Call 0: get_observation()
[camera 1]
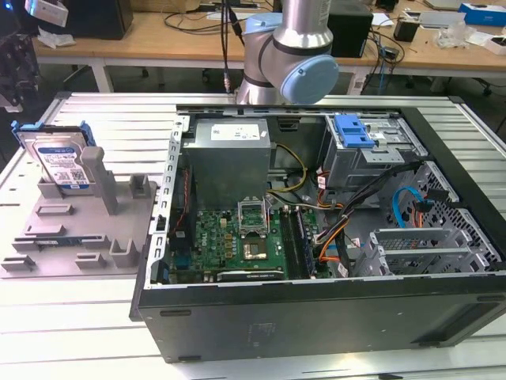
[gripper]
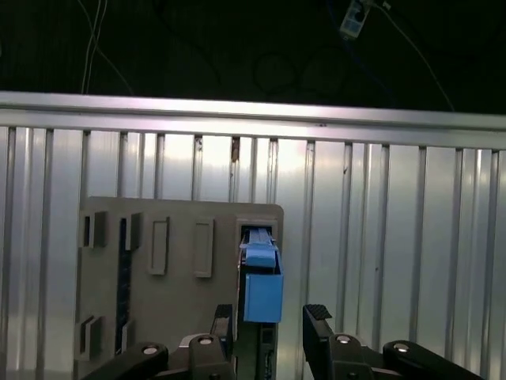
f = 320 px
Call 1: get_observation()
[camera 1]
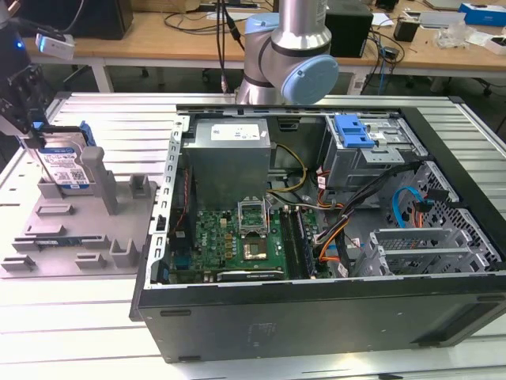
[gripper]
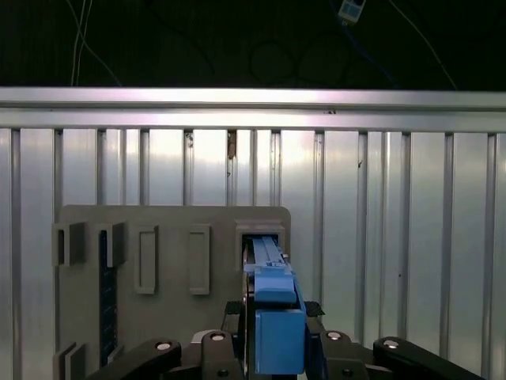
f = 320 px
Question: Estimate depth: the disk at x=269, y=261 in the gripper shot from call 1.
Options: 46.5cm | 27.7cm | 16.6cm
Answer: 16.6cm

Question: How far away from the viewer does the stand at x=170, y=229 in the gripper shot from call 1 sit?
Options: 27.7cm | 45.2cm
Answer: 27.7cm

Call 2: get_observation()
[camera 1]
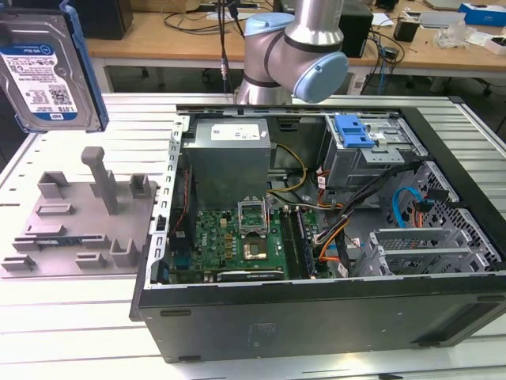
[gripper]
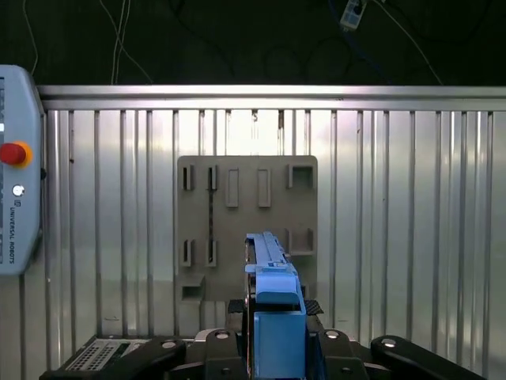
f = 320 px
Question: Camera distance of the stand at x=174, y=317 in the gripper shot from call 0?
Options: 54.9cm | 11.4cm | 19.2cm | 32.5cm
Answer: 32.5cm

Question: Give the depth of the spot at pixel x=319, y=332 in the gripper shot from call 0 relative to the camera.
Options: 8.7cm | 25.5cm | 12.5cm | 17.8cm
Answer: 12.5cm

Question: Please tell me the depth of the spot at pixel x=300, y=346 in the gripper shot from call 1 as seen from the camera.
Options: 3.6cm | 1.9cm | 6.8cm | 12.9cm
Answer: 12.9cm

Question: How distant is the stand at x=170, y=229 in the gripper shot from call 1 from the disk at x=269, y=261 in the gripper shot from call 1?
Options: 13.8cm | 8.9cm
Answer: 13.8cm

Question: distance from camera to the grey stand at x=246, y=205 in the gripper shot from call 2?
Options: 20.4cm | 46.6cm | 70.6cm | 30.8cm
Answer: 46.6cm

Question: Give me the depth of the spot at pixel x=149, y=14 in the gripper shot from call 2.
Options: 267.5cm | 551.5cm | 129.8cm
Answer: 129.8cm

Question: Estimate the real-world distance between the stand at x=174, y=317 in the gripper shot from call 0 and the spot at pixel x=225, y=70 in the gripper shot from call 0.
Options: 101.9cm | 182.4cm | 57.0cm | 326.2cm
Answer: 101.9cm

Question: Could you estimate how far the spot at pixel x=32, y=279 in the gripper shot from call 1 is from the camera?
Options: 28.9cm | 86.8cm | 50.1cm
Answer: 28.9cm

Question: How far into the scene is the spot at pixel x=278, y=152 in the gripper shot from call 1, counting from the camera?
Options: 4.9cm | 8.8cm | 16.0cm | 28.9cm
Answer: 28.9cm

